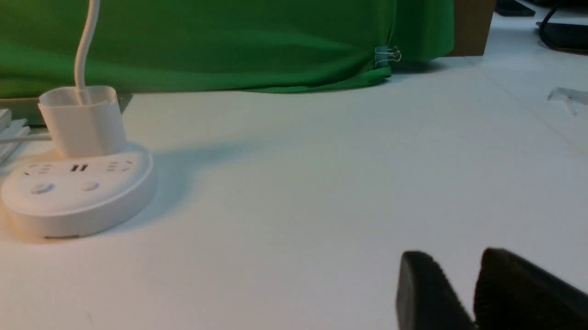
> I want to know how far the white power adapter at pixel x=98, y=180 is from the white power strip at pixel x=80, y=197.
I'd say 1.0 inches.
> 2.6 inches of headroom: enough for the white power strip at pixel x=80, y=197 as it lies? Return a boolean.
True
